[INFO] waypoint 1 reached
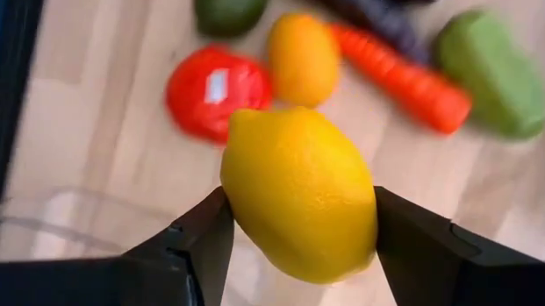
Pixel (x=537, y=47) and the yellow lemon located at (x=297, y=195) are 30.2 cm apart.
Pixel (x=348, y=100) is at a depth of 25.8 cm.
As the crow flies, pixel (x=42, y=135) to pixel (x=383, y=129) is 31.6 cm.
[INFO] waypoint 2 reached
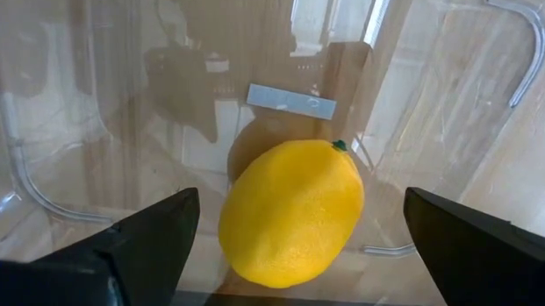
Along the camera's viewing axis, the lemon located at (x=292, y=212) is 9.5 cm out.
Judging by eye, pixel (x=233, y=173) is 14.6 cm from the camera.
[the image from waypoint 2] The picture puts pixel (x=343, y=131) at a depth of 14.0 cm.
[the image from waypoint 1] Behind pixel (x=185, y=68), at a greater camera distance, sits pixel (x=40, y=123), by 6.0 cm.
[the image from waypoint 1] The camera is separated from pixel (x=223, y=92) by 20.0 cm.
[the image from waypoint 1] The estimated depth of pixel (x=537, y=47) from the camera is 25.0 cm.
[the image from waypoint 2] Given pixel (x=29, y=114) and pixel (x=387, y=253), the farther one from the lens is pixel (x=387, y=253).
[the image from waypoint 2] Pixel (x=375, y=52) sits 12.4 cm from the camera.
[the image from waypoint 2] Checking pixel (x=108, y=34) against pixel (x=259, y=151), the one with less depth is pixel (x=108, y=34).
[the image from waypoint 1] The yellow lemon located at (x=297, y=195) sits 8.3 cm from the camera.
